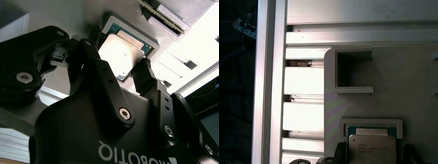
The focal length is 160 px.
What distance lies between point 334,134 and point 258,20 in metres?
0.15

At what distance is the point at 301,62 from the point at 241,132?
1158 mm

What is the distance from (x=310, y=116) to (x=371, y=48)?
0.10m

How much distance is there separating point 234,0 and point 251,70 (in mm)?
518

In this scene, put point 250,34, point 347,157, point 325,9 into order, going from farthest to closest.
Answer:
point 250,34
point 325,9
point 347,157

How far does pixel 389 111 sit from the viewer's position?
0.489 ft

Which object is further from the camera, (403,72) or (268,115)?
(268,115)

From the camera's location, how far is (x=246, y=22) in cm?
117.2

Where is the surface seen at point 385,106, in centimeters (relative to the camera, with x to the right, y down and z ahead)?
(5.4, 2.3, 15.1)

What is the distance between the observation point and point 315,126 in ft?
0.58

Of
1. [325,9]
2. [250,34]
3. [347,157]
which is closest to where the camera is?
[347,157]

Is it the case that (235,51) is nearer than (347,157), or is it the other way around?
(347,157)

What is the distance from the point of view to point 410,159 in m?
0.12

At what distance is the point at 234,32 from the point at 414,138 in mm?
1352

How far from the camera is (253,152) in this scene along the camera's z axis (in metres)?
0.19

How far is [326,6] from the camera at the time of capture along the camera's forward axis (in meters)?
0.18

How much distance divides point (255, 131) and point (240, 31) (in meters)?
1.20

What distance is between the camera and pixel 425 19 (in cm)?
15.7

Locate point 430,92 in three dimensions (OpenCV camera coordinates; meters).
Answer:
(0.093, 0.010, 0.143)

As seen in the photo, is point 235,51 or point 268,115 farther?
point 235,51

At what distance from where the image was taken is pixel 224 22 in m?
1.23

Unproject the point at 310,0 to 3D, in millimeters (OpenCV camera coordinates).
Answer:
(-20, -91, 188)

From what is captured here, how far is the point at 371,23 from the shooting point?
0.17 metres
